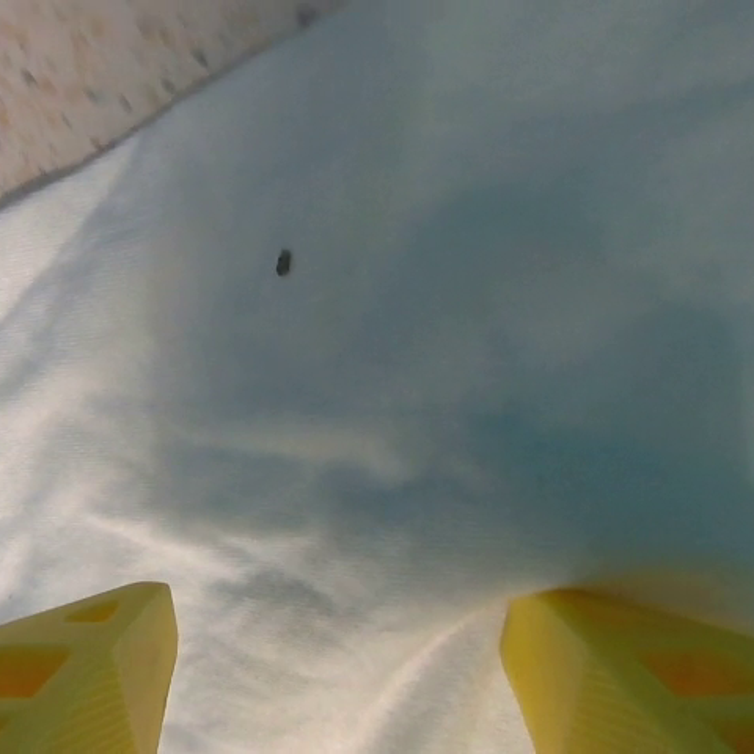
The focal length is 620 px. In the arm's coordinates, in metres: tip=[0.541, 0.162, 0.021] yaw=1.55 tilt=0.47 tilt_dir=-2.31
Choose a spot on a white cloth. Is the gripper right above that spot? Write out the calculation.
White cloth: pixel (539, 362)
Where the gripper would land: (361, 590)
Error right in the picture: about 0.026 m
Error up in the picture: about 0.039 m
Picture right, in the arm's axes = (cos(yaw), sin(yaw)) = (cos(1.55), sin(1.55)) = (0.021, 1.000)
Picture up, in the arm's axes = (-sin(yaw), cos(yaw)) = (-1.000, 0.021)
Move = error right * picture right + error up * picture up = 0.026 * (0.021, 1.000) + 0.039 * (-1.000, 0.021) = (-0.038, 0.027) m
Target = tip + move = (0.541, 0.162) + (-0.038, 0.027) = (0.503, 0.189) m
Distance to move = sqrt((-0.038)^2 + 0.027^2) = 0.047 m
Lined up (within 0.02 m)? 0.047 >= 0.02, so no
